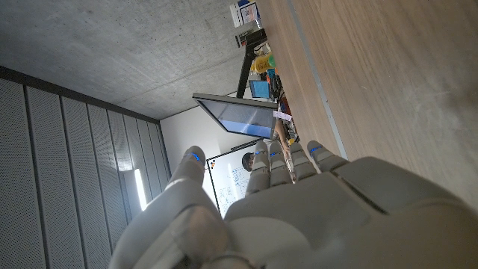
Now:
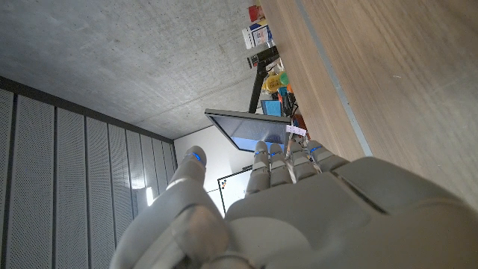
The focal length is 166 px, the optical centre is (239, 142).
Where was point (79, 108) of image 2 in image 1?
[52, 87]
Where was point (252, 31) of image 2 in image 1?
[240, 7]
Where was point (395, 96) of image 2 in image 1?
[362, 103]
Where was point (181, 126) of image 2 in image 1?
[166, 106]
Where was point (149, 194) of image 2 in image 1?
[137, 176]
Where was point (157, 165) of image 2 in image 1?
[143, 147]
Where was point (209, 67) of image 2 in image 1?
[195, 44]
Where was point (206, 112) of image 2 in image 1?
[194, 96]
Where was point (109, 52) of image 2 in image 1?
[82, 25]
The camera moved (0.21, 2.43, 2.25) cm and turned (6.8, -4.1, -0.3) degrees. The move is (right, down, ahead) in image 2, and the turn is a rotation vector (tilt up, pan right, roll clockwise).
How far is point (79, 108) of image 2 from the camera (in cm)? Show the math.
Match in image 1: (52, 87)
Lens distortion: small
Without the rotation = (52, 87) rotated by (-6.8, 4.1, 0.3) degrees = (82, 110)
Disparity in x = 82 - 79 = 3 px, too small to triangulate
Depth by eye ≈ 140.9 cm
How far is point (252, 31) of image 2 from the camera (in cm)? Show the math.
Match in image 1: (240, 7)
Lens distortion: small, but non-square pixels can throw off triangulation
Depth by eye ≈ 96.4 cm
